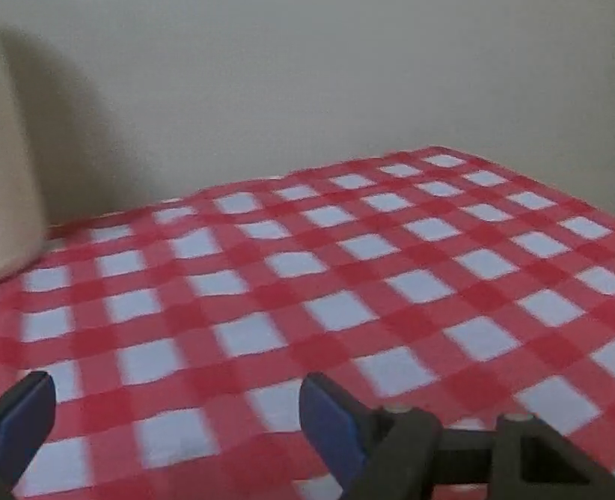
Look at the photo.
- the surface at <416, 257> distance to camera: 37.3 centimetres
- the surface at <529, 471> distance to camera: 8.5 centimetres
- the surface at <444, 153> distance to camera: 57.5 centimetres
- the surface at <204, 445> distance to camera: 22.5 centimetres
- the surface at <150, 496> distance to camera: 19.9 centimetres
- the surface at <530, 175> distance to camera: 73.7 centimetres
